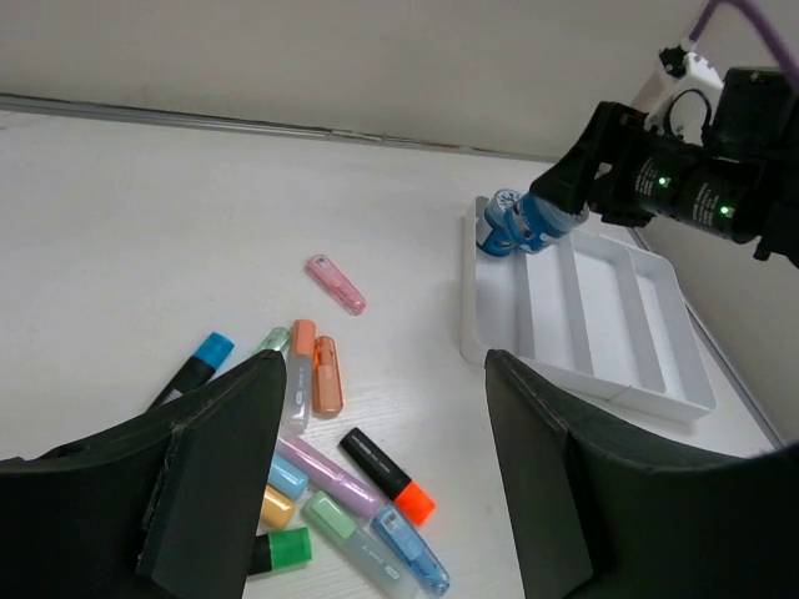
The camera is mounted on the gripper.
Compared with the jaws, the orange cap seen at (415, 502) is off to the right.
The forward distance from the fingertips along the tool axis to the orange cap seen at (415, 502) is 5.5 centimetres.
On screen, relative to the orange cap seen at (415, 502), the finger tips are higher.
